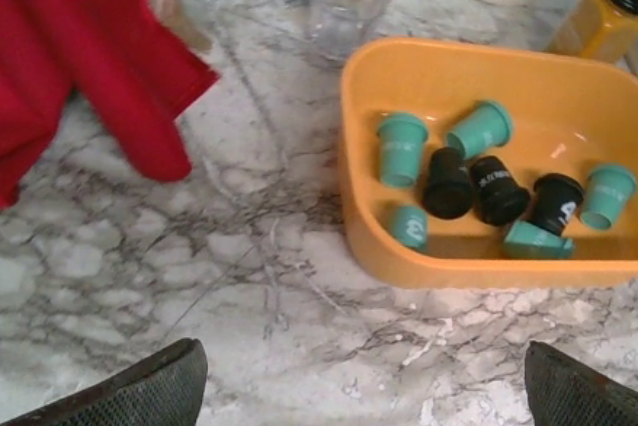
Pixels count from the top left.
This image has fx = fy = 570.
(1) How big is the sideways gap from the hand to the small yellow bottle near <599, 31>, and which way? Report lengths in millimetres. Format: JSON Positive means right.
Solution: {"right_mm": 174}
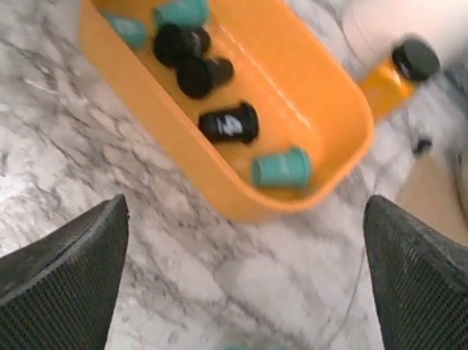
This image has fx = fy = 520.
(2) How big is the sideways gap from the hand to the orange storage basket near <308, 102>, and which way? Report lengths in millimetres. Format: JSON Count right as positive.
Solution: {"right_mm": 55}
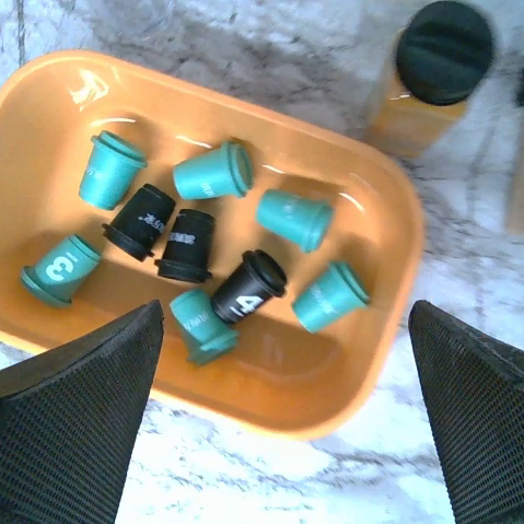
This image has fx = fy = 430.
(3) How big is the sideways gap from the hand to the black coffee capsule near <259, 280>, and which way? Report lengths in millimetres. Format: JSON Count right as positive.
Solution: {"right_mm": -14}
